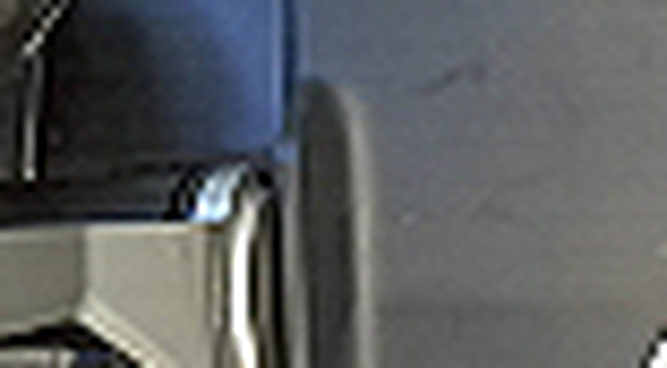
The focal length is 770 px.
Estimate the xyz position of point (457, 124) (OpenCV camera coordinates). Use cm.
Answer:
(6.3, -3.1, 40.8)

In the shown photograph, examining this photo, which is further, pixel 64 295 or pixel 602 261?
pixel 602 261

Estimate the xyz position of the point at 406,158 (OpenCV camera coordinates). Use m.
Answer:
(0.037, -0.014, 0.409)

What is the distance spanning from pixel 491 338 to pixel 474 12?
167 millimetres

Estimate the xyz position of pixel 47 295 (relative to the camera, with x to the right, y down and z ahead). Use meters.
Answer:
(-0.087, 0.034, 0.228)

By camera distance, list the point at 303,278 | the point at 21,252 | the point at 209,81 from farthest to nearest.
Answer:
the point at 209,81, the point at 303,278, the point at 21,252

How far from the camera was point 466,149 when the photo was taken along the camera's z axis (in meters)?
0.406

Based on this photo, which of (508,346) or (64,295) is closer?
(64,295)

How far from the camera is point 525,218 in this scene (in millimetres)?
398

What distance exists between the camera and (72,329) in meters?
0.249

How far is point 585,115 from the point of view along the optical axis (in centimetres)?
39.9

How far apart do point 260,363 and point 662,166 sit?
0.215 metres

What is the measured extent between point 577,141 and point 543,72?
0.039m

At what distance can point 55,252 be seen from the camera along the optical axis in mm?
233

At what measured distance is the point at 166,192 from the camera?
1.111 feet

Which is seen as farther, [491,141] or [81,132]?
[81,132]

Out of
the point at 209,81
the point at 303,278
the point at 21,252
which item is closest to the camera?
the point at 21,252

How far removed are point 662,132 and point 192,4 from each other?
257 mm

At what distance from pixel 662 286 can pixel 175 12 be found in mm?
294

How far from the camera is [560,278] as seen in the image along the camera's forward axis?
15.46 inches

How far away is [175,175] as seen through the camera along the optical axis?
35.0 cm

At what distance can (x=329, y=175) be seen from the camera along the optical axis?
0.413 m

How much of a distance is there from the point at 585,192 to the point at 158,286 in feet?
0.726
